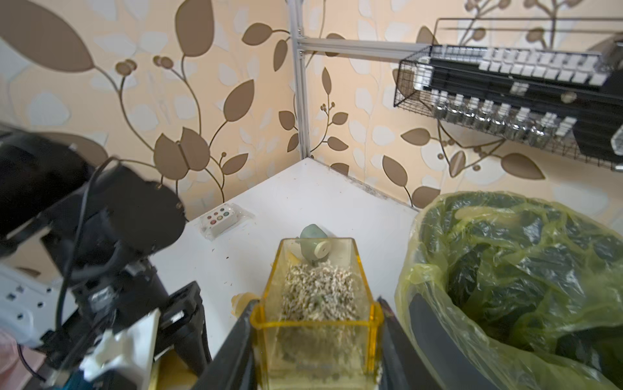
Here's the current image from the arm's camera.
Q: Which is closest to the camera between the spot at pixel [155, 145] and the spot at pixel [459, 249]?
A: spot at pixel [459, 249]
Q: the spot at pixel [182, 48] further than 0.3 m from cam
Reply YES or NO.
A: YES.
Q: Please tell me the depth of the spot at pixel [144, 94] as seen from the camera. [m] Leave out the unit.
A: 0.549
Q: between the spot at pixel [265, 47] and the spot at pixel [270, 161] which is further from camera
A: spot at pixel [270, 161]
Q: How far is the spot at pixel [182, 48] away from the spot at pixel [270, 161] (m)? Leave out the unit.
A: 0.428
